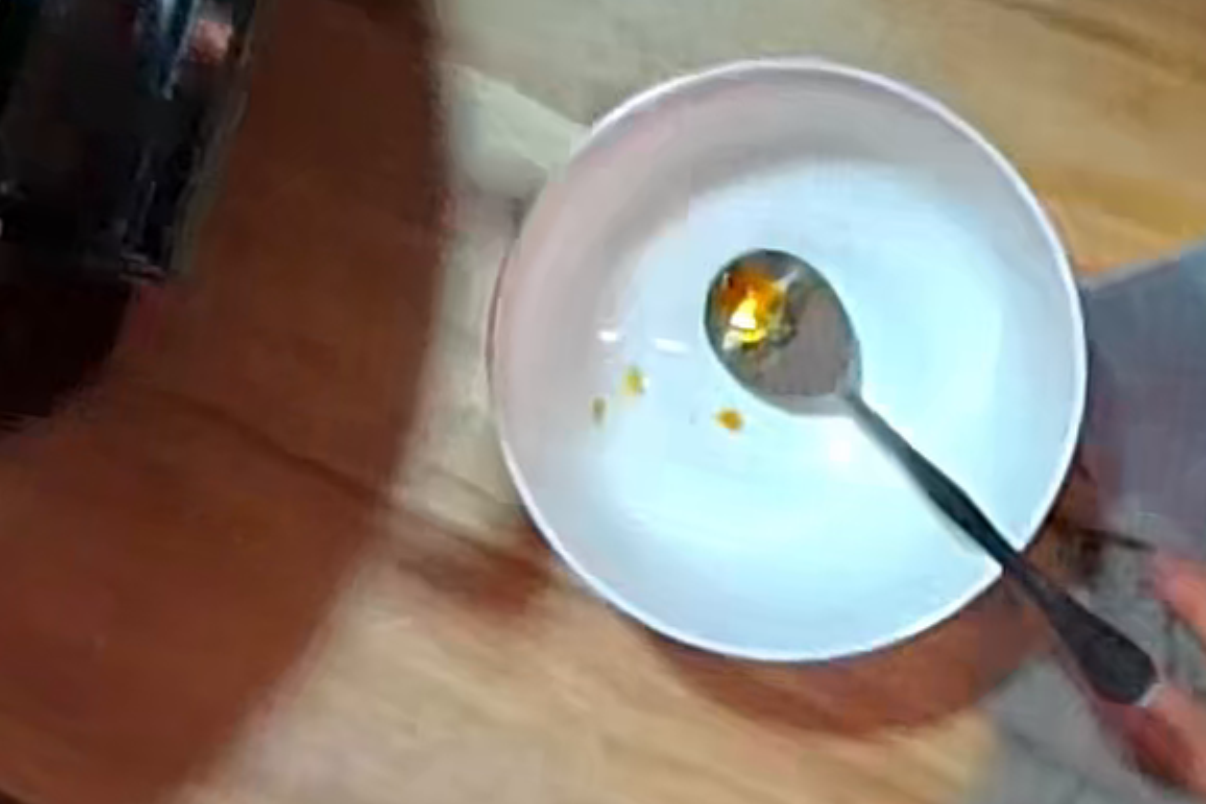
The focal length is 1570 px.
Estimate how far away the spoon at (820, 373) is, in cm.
41.4
